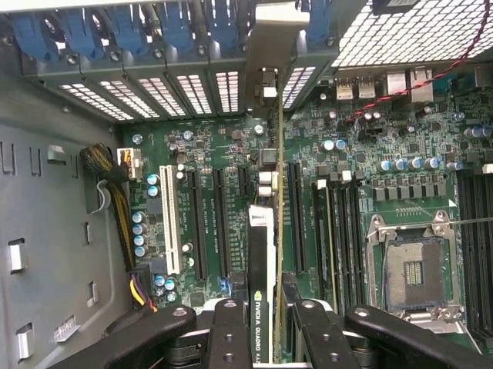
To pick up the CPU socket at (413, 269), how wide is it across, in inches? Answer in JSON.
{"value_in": 3.0}

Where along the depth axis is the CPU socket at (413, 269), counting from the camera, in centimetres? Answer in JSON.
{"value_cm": 25.4}

